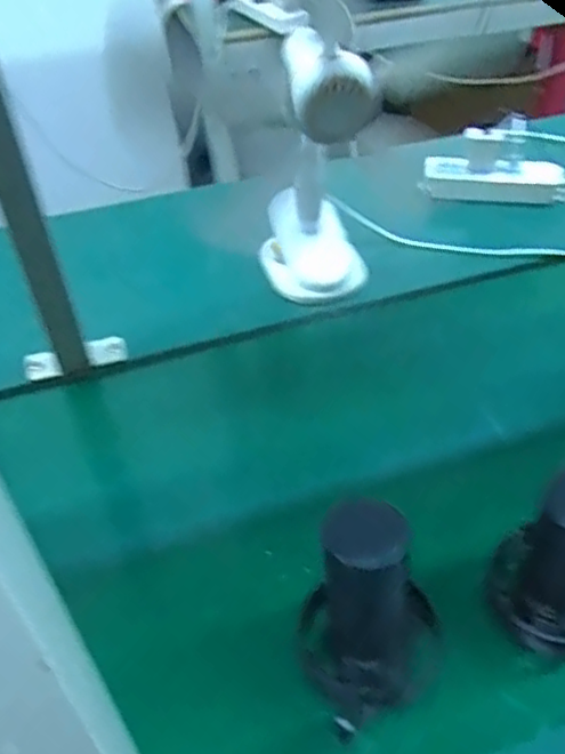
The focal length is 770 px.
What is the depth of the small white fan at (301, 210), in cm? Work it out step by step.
Edge pixels: (331, 24), (310, 304)
True span ~ 30.0 cm
Span in pixels = sqrt((331 - 310)**2 + (304 - 24)**2) = 281 px
Depth = focal length * true span / span in pixels = 770 * 30.0 / 281 = 82.2 cm
